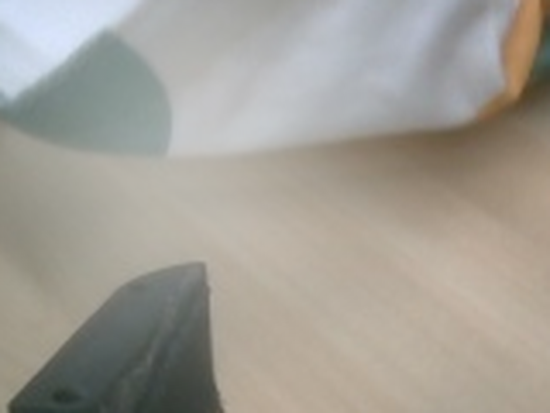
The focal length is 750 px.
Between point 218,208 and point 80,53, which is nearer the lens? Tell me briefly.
Point 80,53 is the nearer one.
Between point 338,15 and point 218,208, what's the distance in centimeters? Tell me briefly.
About 6.7 cm apart.
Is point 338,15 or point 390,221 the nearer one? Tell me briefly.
Point 338,15, it seems.
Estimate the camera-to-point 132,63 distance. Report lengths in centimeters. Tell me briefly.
About 16.3 cm from the camera.
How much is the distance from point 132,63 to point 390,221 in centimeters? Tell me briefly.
It comes to 7.6 cm.
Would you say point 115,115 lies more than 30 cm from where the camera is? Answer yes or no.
no
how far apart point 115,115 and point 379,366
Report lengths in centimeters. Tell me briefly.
It comes to 8.3 cm.
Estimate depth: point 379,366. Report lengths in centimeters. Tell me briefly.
It's 17.4 cm away.
